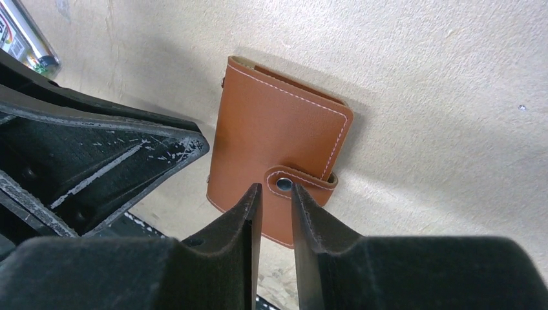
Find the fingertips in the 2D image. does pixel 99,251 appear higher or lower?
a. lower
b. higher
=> a
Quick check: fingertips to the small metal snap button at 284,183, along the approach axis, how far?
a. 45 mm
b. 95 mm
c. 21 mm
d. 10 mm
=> d
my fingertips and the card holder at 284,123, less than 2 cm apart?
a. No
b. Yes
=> a
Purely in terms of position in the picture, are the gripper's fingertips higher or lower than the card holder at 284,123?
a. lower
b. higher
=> a
